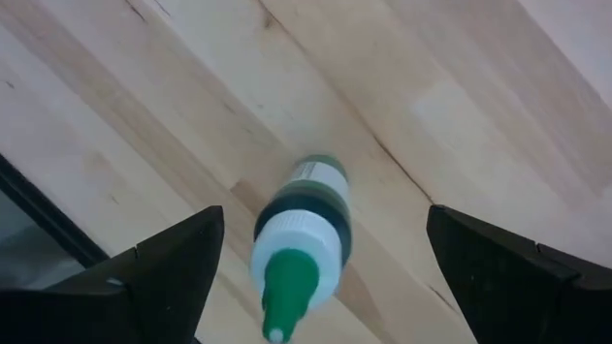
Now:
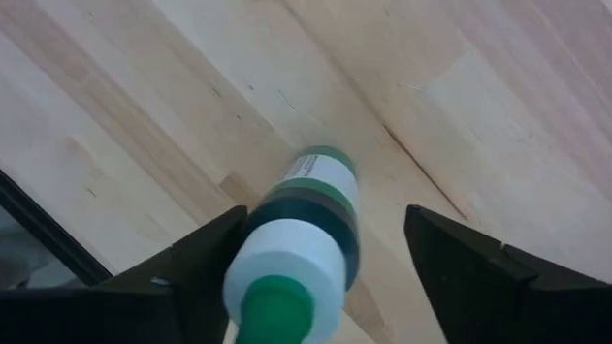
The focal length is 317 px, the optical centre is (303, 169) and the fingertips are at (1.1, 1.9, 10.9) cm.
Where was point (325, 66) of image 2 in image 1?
[322, 87]
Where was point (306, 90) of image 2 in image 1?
[306, 107]
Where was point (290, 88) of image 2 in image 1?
[292, 105]
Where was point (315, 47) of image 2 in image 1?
[314, 71]
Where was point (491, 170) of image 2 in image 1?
[466, 174]
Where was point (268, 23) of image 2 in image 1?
[274, 51]
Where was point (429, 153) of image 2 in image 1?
[412, 160]
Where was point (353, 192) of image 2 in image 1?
[346, 193]
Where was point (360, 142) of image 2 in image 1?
[352, 151]
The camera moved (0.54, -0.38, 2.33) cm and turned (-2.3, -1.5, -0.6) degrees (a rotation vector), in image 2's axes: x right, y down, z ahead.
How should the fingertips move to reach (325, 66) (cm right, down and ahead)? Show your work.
Match in image 1: (322, 87)
Lens distortion: small
Without the rotation = (322, 87) rotated by (2.3, 1.5, 0.6) degrees = (332, 73)
Shift in x = 332 - 325 = 7 px, too small to triangulate
Estimated depth ~ 14.3 cm
Right of the camera = (x - centre x) * depth / focal length = (325 - 303) * 14.3 / 317 = 1.0 cm
Down from the camera = (y - centre y) * depth / focal length = (66 - 169) * 14.3 / 317 = -4.6 cm
Offset = (right, down, depth) - fingertips = (1.0, -4.6, 14.3) - (1.1, 1.9, 10.9) = (-0.1, -6.5, 3.4) cm
Would the fingertips close on that exact spot? no
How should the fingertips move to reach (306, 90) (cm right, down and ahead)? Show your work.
Match in image 1: (306, 107)
Lens distortion: small
Without the rotation = (306, 107) rotated by (2.3, 1.5, 0.6) degrees = (315, 94)
Shift in x = 315 - 306 = 9 px, too small to triangulate
Estimated depth ~ 14.7 cm
Right of the camera = (x - centre x) * depth / focal length = (306 - 303) * 14.7 / 317 = 0.1 cm
Down from the camera = (y - centre y) * depth / focal length = (90 - 169) * 14.7 / 317 = -3.7 cm
Offset = (right, down, depth) - fingertips = (0.1, -3.7, 14.7) - (1.1, 1.9, 10.9) = (-1.0, -5.6, 3.8) cm
Would the fingertips close on that exact spot? no
